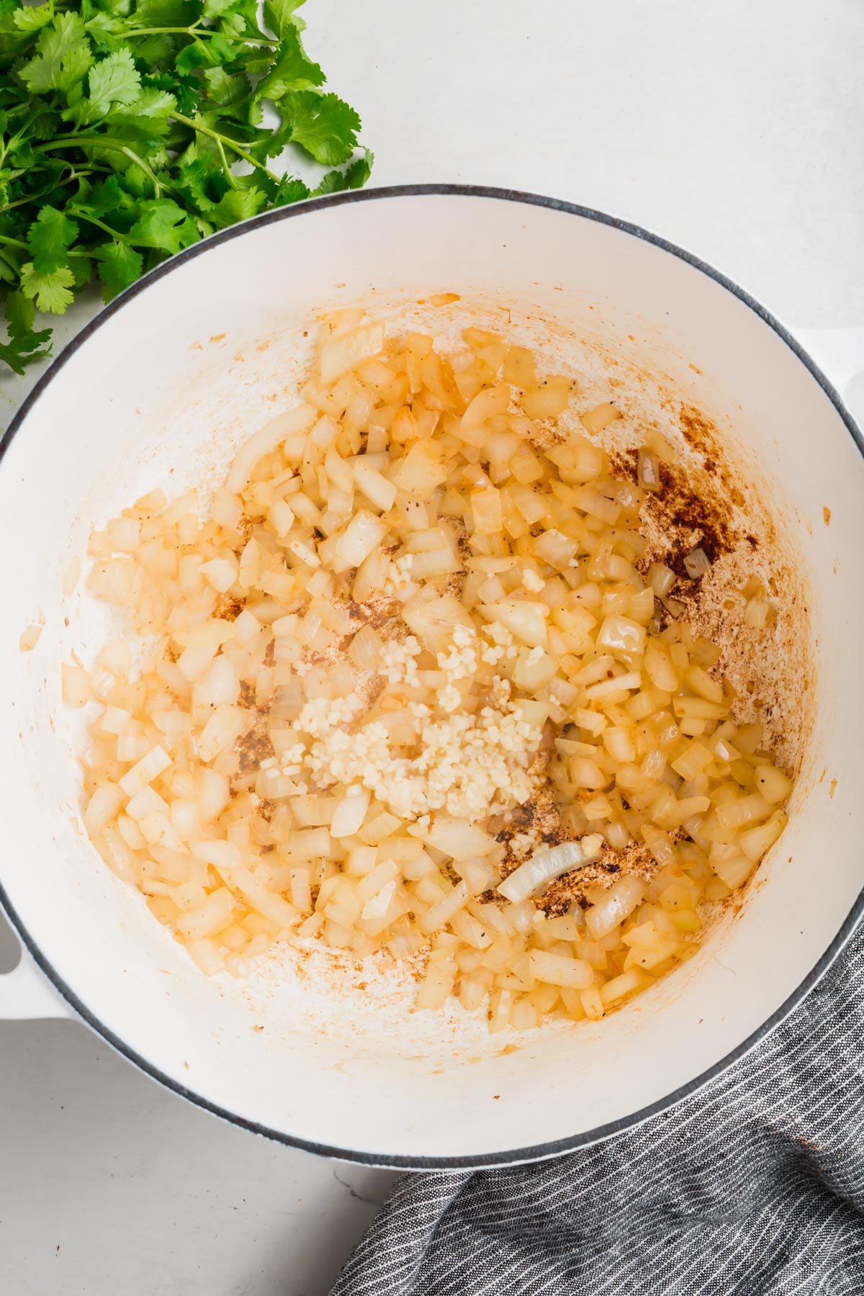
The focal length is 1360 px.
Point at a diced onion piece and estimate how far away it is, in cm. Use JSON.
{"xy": [549, 866], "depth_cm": 42.8}
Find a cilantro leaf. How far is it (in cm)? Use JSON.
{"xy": [58, 56], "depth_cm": 37.1}
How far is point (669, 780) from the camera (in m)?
0.427
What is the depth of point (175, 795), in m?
0.419
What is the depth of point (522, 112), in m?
0.426
